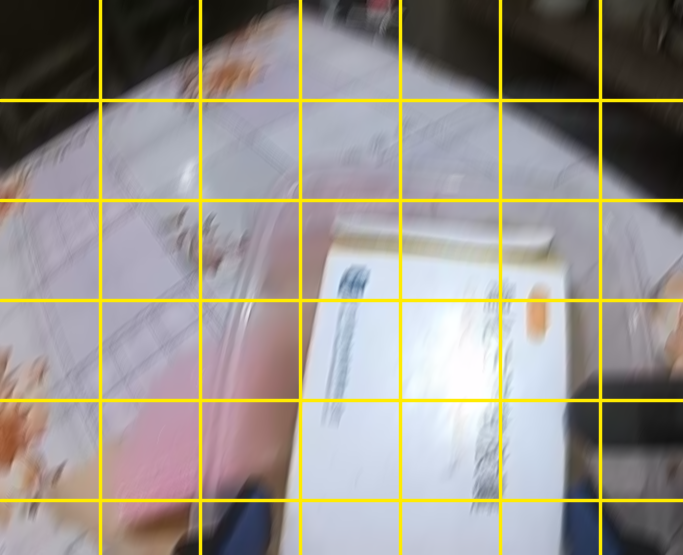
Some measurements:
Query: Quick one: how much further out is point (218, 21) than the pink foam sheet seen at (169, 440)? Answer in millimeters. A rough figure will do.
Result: 974
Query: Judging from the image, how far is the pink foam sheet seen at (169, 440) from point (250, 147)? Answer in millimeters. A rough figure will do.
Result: 260
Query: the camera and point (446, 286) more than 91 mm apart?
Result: yes
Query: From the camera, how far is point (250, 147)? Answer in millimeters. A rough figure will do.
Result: 366
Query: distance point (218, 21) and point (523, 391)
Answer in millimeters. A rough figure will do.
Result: 1306
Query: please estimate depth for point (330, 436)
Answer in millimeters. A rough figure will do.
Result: 122
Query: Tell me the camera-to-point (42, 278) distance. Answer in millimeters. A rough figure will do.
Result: 322
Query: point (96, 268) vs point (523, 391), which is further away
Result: point (96, 268)
